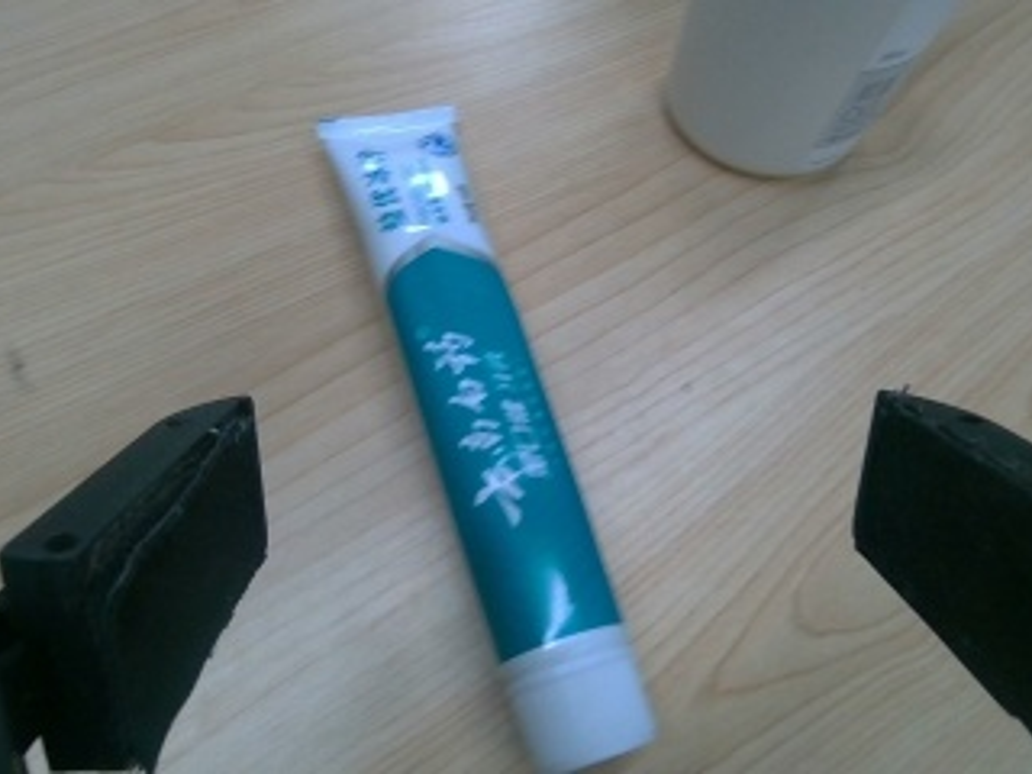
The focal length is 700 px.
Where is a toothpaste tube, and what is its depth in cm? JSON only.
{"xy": [530, 553], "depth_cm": 15.3}
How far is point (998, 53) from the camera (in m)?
0.269
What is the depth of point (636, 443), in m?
0.193
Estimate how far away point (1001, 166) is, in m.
0.243
